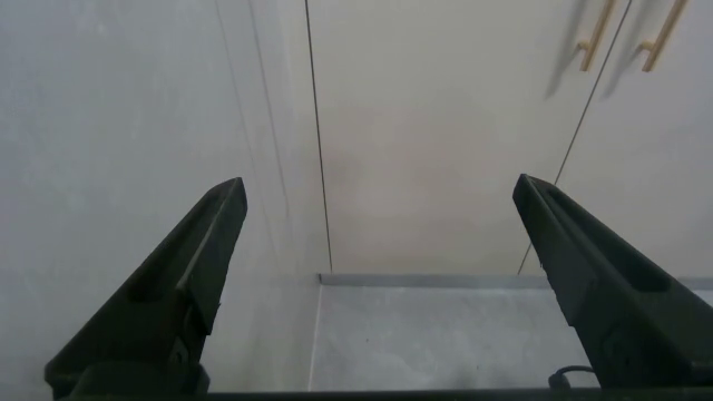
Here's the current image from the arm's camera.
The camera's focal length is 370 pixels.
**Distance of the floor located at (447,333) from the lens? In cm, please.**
75.4

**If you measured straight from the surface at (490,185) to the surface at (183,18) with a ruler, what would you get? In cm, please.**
52.3

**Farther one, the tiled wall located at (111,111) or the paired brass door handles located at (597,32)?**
paired brass door handles

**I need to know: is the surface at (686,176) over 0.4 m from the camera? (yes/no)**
Yes.

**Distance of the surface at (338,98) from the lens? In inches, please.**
20.0

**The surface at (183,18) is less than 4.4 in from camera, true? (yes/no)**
No.

